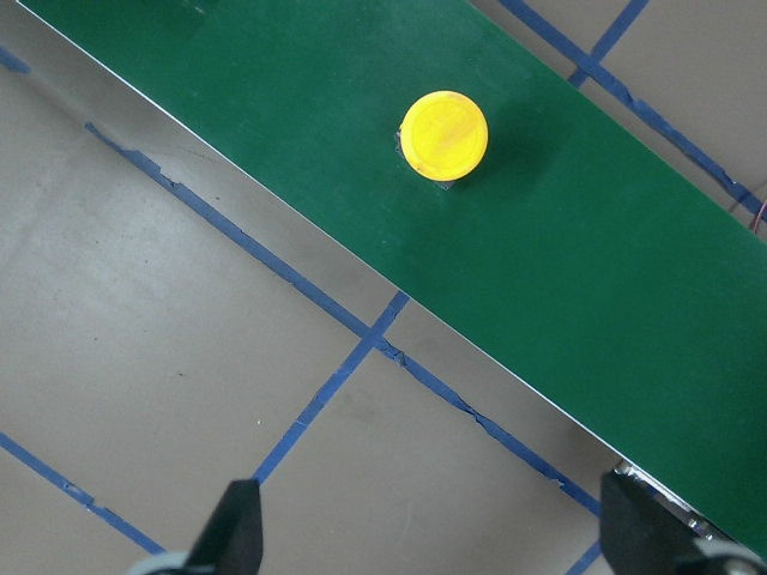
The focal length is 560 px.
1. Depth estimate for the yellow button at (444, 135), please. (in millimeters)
It's 278 millimeters away.
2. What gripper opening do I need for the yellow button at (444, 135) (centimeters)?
Maybe 4.4 centimeters.
